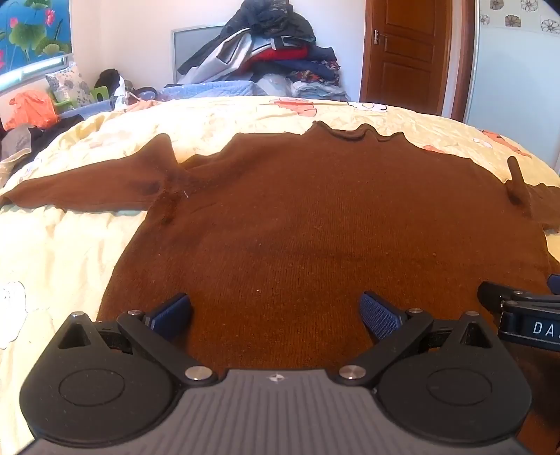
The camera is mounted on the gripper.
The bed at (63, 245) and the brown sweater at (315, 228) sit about 0.229 metres from each other.
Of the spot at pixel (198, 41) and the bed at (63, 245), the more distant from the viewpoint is the spot at pixel (198, 41).
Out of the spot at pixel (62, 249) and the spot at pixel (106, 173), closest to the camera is the spot at pixel (62, 249).
